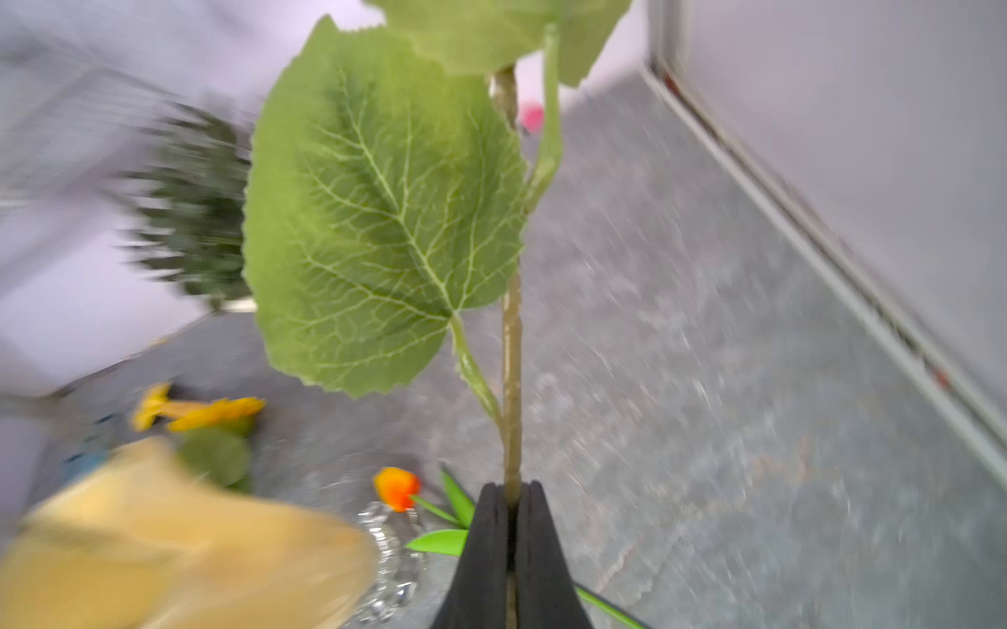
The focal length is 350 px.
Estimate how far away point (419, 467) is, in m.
0.359
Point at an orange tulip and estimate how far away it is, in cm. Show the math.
Location: (397, 486)
Opposite edges: (374, 482), (414, 495)
Size in the image = √((414 - 374)² + (495 - 482)²) = 42 px
Physical size ≈ 4.2 cm
Distance = focal length × physical size / size in the image = 350 × 4.2 / 42 = 35.0 cm
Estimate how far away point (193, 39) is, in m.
0.335
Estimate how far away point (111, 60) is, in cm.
32.8
